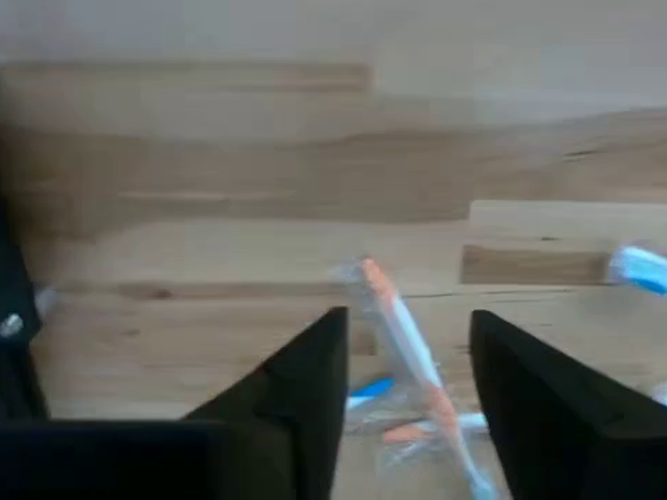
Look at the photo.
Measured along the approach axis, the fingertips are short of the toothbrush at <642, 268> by 108 mm.
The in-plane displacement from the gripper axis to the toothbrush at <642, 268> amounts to 126 mm right and 26 mm down.
